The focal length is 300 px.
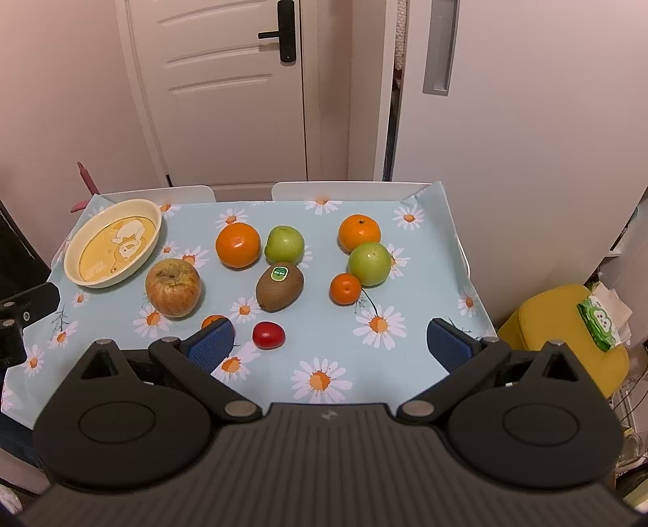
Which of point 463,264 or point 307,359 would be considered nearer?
point 307,359

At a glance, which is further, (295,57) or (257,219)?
(295,57)

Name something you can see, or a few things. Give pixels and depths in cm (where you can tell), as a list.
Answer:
- small orange (214, 320)
- yellow stool (555, 313): 69.2 cm

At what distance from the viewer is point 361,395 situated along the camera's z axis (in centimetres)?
28.4

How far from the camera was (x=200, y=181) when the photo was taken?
1.481 metres

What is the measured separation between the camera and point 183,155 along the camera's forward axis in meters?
1.361

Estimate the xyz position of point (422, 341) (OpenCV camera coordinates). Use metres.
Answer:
(0.109, 0.106, 0.325)

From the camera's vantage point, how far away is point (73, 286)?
37.0cm

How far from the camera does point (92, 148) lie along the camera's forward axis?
88.6cm

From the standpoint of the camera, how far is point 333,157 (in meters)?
1.399

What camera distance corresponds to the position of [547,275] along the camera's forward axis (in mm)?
794

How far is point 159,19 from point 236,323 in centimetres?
132.9

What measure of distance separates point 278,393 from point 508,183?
59.4 centimetres

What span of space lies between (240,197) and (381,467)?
163.3 cm

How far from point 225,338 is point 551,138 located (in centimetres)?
67.1

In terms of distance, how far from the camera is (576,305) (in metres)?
0.700

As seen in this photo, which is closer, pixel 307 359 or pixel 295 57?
pixel 307 359

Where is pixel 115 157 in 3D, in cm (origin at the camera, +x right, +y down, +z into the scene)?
(-93.8, -40.7, 105.2)
